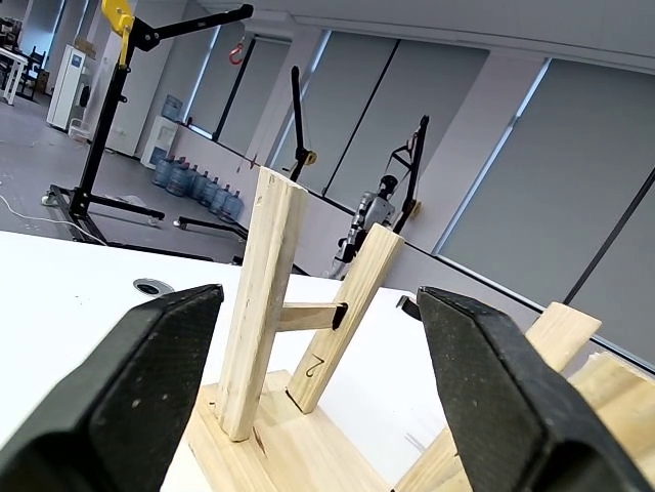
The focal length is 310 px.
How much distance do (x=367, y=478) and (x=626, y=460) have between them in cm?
30.4

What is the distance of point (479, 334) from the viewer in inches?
2.62

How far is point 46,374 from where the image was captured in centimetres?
26.0

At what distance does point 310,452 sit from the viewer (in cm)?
29.0

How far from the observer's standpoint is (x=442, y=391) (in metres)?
0.082

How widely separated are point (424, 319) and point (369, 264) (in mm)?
223

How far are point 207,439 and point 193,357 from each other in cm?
22.5

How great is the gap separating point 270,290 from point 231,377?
8.9cm

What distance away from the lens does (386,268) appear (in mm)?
315

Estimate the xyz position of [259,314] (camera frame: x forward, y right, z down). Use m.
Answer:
(0.220, -0.048, 0.032)

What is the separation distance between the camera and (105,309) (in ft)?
1.222

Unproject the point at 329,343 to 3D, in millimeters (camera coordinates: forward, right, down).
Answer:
(341, 2, 83)

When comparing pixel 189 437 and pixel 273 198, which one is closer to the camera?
pixel 273 198

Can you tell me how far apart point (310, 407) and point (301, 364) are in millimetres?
46

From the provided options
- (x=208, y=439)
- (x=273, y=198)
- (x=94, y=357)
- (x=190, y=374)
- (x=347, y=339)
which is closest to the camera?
(x=94, y=357)

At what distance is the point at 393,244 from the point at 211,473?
246 mm

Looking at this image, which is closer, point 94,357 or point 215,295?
point 94,357

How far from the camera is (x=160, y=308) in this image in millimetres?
71

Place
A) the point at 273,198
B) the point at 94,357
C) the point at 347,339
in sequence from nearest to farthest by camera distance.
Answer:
the point at 94,357 → the point at 273,198 → the point at 347,339

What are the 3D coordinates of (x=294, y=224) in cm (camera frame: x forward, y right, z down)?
(20.3, -2.2, -2.9)

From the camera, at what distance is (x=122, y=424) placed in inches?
2.09

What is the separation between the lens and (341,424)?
388mm

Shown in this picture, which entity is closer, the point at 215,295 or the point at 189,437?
the point at 215,295
